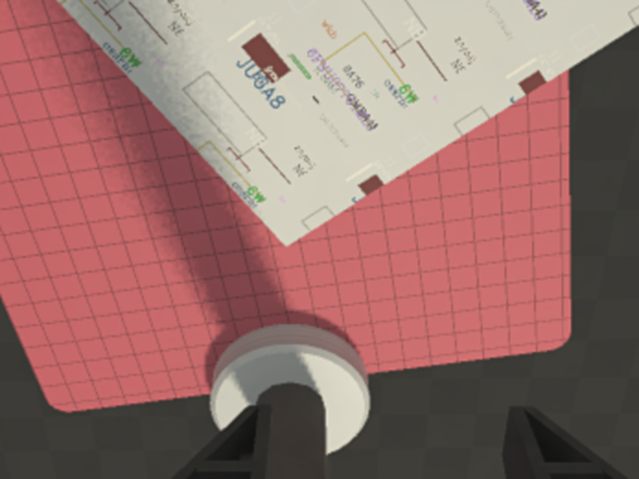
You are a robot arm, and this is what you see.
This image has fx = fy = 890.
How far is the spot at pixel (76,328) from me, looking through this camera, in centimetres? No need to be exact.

~49 centimetres.

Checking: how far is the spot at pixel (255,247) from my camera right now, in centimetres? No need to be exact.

~46 centimetres.

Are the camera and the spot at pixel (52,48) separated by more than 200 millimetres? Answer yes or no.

Yes.

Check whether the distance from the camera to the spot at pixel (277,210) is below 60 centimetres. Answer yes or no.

Yes.

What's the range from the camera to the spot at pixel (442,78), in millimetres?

~411 millimetres.

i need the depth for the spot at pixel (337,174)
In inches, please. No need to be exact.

~17 inches.

